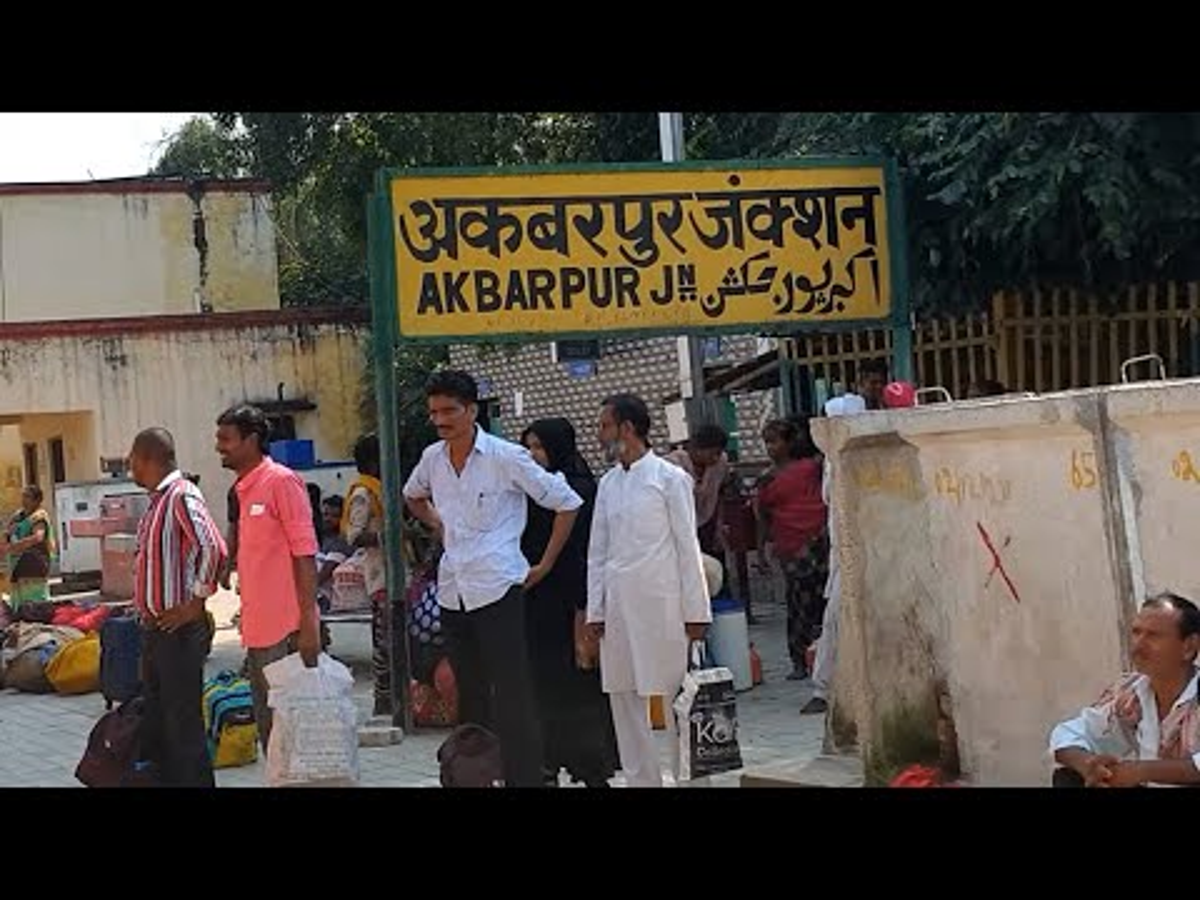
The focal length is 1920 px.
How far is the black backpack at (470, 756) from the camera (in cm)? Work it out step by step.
Edge pixels: (436, 756), (501, 757)
Actual span ~ 24.8 cm
Span in pixels = sqrt((501 - 436)**2 + (757 - 756)**2) = 65 px
Depth = focal length * actual span / span in pixels = 1920 * 24.8 / 65 = 732.6 cm
